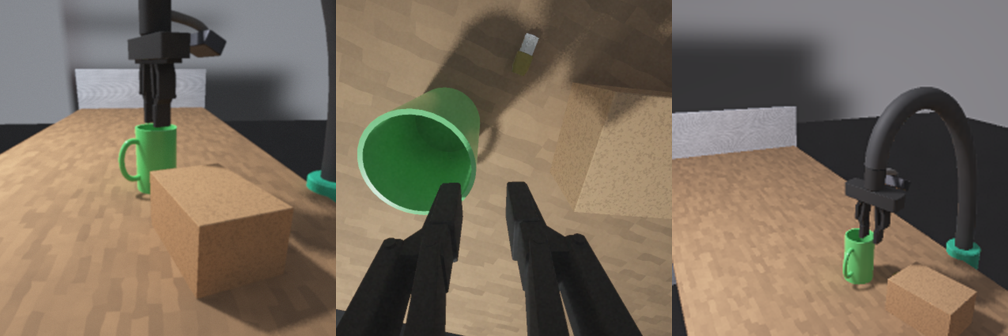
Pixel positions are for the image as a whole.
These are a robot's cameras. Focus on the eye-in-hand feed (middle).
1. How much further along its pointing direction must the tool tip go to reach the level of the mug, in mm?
Roughly 101 millimetres
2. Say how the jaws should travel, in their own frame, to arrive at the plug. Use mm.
Right by 39 millimetres; up by 79 millimetres; forward by 112 millimetres
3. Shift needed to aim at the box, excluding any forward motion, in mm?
Right by 128 millimetres; up by 10 millimetres
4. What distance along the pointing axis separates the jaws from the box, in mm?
Roughly 44 millimetres
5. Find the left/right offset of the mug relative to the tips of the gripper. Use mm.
Left by 63 millimetres
